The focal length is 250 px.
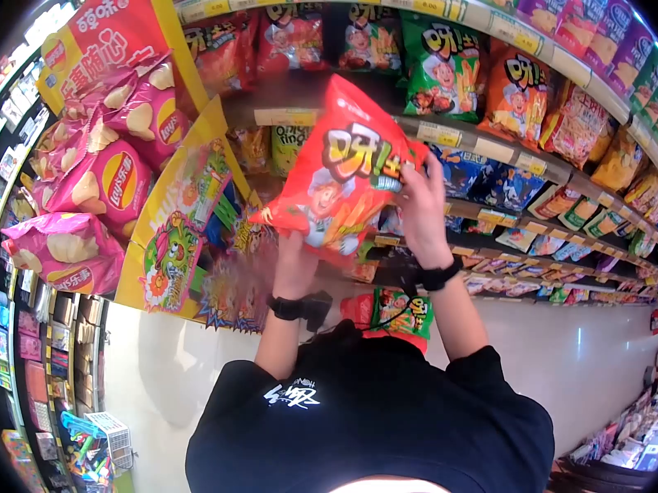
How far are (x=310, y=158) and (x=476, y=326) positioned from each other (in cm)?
34.0

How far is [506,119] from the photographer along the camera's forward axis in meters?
0.341

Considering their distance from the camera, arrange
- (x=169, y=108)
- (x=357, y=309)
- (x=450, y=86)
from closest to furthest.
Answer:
1. (x=169, y=108)
2. (x=450, y=86)
3. (x=357, y=309)

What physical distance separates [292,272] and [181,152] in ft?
0.786

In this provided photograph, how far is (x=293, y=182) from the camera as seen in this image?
315 millimetres

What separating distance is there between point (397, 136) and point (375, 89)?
0.976 feet

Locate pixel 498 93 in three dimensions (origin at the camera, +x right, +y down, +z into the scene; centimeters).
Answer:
(31.6, -29.0, 33.0)

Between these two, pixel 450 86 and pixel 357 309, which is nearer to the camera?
pixel 450 86

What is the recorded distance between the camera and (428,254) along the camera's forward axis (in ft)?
1.041

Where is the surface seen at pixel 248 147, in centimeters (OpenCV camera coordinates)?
(-20.1, -24.5, 57.2)

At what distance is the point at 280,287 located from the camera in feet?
1.232

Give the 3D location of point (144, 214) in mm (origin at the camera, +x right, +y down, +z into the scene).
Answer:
(-235, -42, 259)

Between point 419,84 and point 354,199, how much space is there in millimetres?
258

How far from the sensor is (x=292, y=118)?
418 millimetres

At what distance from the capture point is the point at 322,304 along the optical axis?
0.395 meters

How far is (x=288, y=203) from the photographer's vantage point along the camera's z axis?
29.9 cm

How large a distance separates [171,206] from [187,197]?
0.121ft

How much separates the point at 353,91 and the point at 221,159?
10.24 inches

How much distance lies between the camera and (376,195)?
11.50 inches

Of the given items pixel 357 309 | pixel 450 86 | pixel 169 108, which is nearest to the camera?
pixel 169 108

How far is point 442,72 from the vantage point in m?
0.316
